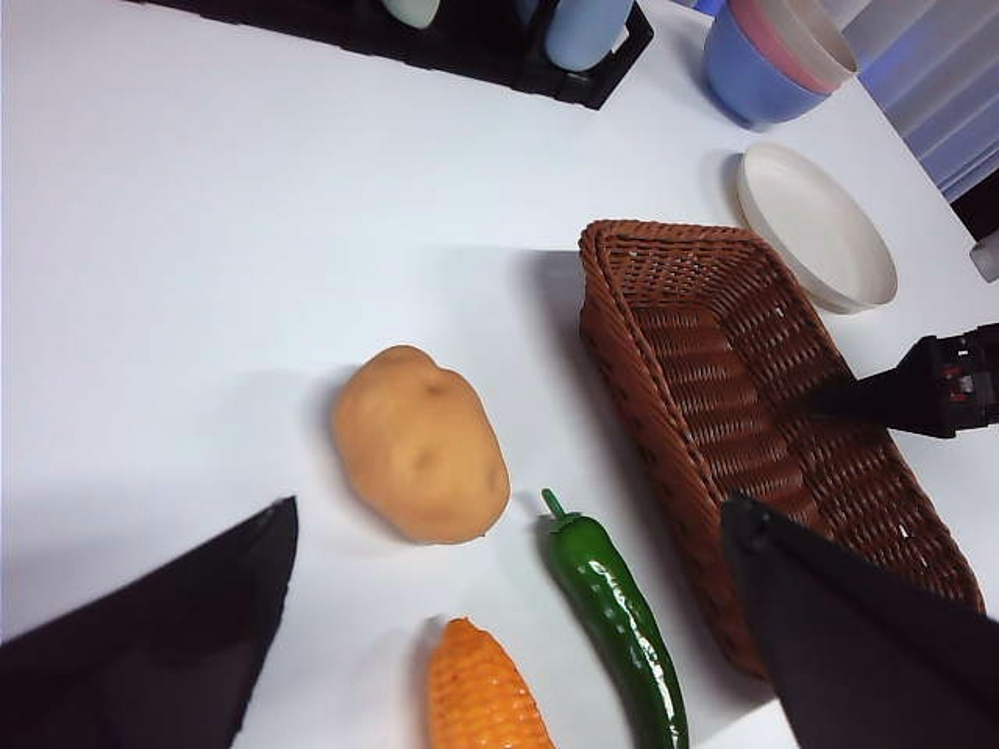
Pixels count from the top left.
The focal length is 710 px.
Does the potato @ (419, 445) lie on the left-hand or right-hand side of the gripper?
Going by the photo, left.

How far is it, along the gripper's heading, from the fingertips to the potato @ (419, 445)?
Looks like 5.7 inches.

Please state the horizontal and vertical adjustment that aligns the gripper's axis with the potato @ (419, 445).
The gripper should go 1.5 inches left and 2.2 inches down.

